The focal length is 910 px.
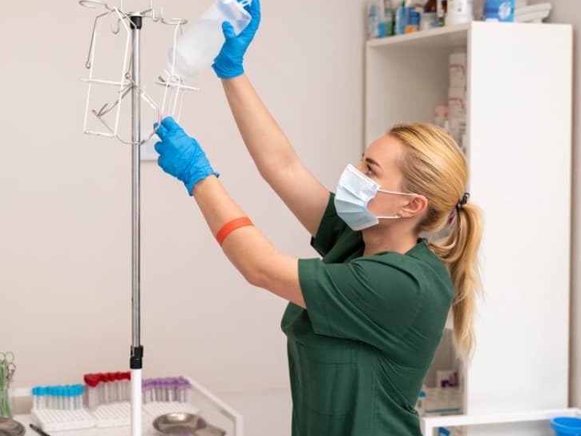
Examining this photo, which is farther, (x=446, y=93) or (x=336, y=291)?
(x=446, y=93)

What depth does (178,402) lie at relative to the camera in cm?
254

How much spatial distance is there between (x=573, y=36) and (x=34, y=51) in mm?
1548

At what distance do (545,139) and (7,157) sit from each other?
1.54 meters

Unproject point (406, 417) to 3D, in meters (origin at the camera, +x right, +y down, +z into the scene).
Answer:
(0.22, 0.38, 1.72)

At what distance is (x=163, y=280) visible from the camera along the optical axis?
2.84 meters

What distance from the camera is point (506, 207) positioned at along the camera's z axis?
99.4 inches

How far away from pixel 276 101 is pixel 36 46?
0.78m

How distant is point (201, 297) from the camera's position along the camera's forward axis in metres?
2.89

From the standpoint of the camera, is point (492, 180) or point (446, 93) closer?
point (492, 180)

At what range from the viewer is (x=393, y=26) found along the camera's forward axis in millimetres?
2942

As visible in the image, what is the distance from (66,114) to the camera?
2.70 metres

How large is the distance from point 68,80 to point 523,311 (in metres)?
1.48

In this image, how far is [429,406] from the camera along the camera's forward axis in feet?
9.64

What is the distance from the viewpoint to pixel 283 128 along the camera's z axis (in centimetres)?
297

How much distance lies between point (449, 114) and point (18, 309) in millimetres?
1440

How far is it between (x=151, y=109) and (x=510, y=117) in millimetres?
1070

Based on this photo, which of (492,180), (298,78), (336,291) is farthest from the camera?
(298,78)

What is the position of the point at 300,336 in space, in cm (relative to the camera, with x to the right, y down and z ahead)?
(2, 22, 171)

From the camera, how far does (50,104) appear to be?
2.68 m

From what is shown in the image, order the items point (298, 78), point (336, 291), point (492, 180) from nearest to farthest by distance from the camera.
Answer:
1. point (336, 291)
2. point (492, 180)
3. point (298, 78)

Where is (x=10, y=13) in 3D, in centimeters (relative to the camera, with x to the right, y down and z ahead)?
(-81, -59, 263)

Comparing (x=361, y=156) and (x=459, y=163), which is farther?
(x=361, y=156)
